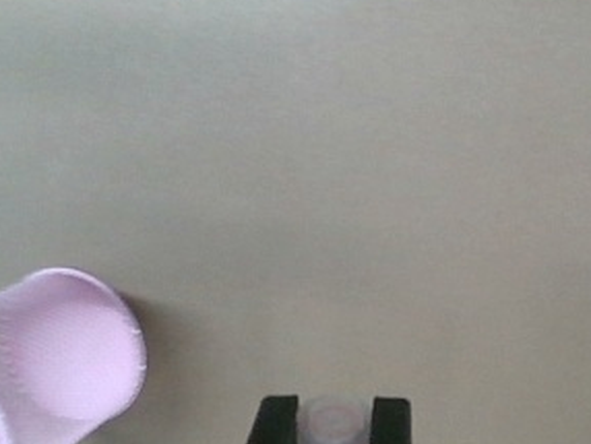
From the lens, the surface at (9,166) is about 16 inches away.
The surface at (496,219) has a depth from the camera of 13 inches.
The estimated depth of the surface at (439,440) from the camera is 14 inches.
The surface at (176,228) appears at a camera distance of 15 inches.
